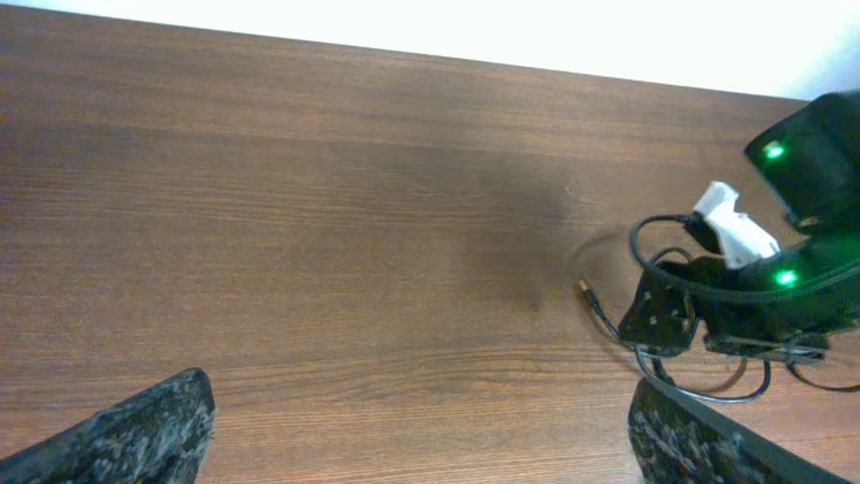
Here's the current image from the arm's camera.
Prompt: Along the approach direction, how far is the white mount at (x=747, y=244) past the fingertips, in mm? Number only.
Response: 229

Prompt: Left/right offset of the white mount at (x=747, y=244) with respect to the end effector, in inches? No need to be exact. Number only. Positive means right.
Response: 10

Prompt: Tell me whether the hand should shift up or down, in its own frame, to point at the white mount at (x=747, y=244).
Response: down

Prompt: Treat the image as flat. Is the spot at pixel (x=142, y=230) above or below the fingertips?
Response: above

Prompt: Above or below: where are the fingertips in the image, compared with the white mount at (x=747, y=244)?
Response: below

